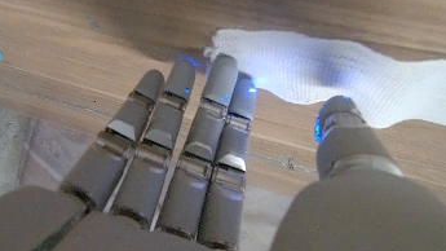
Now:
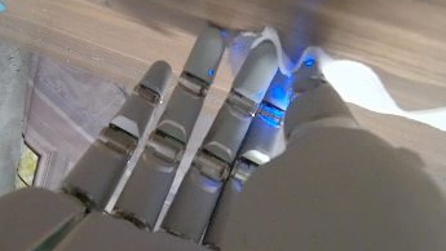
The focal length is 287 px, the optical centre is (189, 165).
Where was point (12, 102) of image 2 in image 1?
[6, 167]
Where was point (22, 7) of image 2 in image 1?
[17, 51]
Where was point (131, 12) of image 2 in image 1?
[117, 31]
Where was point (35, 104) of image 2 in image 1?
[29, 165]
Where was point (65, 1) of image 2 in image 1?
[55, 32]
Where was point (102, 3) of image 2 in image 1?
[90, 24]
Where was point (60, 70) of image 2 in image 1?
[56, 132]
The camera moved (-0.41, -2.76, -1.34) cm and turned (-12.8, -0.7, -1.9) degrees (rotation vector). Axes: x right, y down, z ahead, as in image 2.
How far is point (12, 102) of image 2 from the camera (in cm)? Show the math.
Same point in image 1: (6, 167)
Lens distortion: small, but non-square pixels can throw off triangulation
Depth by eye ~ 78.0 cm
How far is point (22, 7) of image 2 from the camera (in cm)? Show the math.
Same point in image 1: (17, 51)
Lens distortion: small, but non-square pixels can throw off triangulation
Depth by eye ~ 23.3 cm
